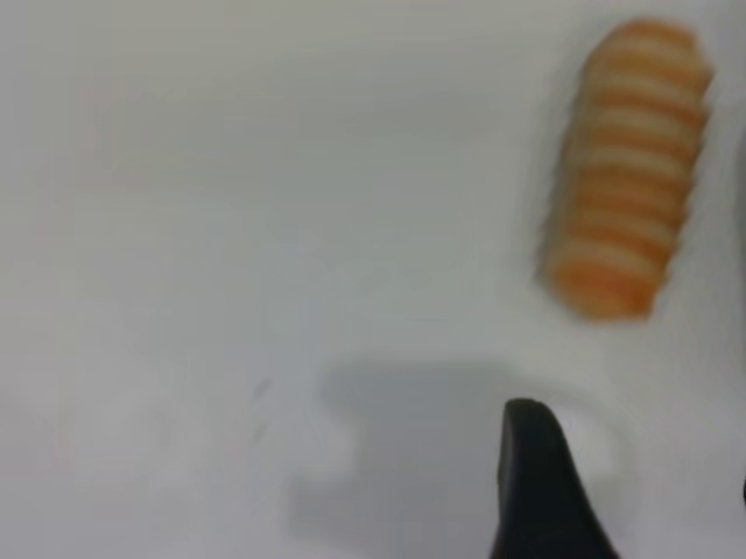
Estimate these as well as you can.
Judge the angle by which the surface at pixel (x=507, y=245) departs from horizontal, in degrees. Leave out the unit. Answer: 0
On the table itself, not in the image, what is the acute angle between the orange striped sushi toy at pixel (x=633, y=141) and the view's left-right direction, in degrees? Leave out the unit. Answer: 74
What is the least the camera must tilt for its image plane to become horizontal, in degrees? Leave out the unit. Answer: 13
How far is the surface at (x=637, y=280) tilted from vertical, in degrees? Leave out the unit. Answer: 63
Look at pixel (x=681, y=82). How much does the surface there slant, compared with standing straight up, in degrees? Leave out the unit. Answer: 70
